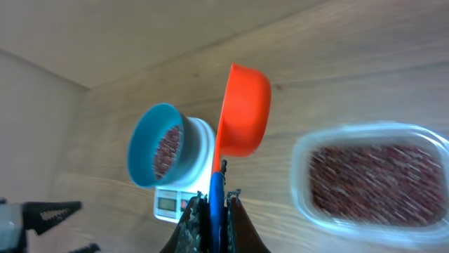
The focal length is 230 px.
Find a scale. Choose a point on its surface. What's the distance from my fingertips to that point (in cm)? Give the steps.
Where the fingertips would meet: at (222, 209), depth ≈ 9.5 cm
Scale: at (173, 194), depth ≈ 48.3 cm
Ahead = object depth - fingertip depth = 48.3 - 9.5 = 38.8 cm
Right of the fingertips ≈ -10.3 cm
Down from the fingertips ≈ 11.1 cm
Total distance = √(ahead² + right² + down²) = √(38.8² + (-10.3)² + 11.1²) = 41.7 cm
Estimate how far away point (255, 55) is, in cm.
49.6
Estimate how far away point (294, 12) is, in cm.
45.8
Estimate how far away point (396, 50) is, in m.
0.333
